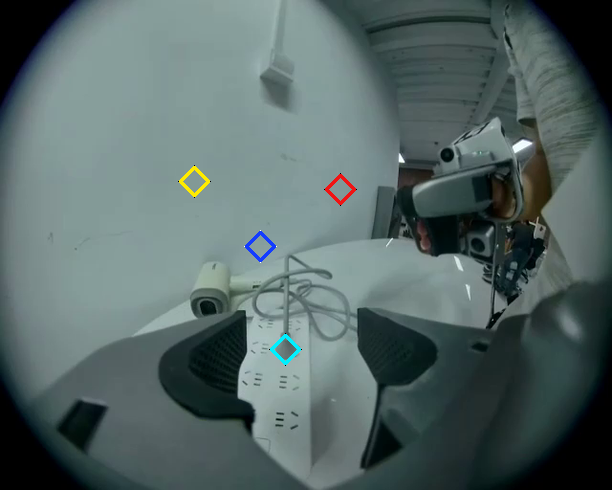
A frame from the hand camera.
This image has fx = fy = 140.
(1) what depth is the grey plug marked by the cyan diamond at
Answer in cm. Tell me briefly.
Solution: Depth: 17.0 cm.
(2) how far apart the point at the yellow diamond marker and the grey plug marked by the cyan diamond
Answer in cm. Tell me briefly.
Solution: 34.0 cm or so.
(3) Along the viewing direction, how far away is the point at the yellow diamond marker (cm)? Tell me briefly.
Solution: 23.5 cm or so.
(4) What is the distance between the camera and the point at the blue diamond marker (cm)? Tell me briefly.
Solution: Around 39.4 cm.
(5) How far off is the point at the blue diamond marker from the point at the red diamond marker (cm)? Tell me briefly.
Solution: They're about 45.6 cm apart.
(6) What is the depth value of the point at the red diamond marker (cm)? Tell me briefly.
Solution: Roughly 63.3 cm from the viewpoint.
